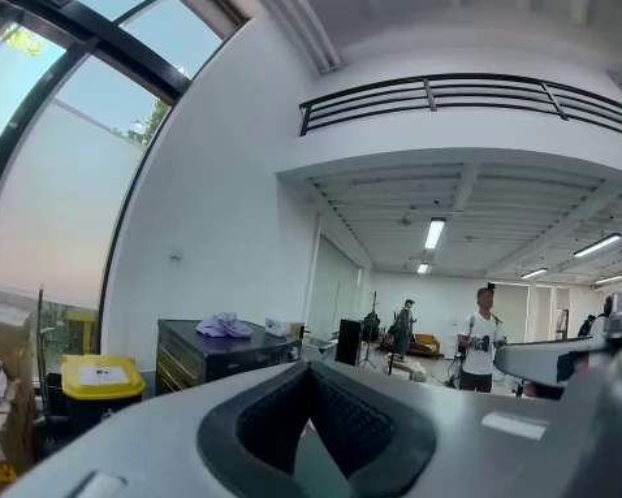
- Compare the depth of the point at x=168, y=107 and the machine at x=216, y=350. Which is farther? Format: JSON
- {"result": "point at x=168, y=107"}
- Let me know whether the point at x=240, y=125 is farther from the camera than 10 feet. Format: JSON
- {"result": false}
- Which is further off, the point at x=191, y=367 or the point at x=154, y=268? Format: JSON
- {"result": "point at x=154, y=268"}
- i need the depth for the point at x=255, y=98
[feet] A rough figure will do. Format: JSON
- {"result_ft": 6}
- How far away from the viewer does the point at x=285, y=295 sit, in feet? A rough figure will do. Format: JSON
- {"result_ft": 8}
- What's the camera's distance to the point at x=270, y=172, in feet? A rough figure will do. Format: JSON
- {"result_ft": 7}
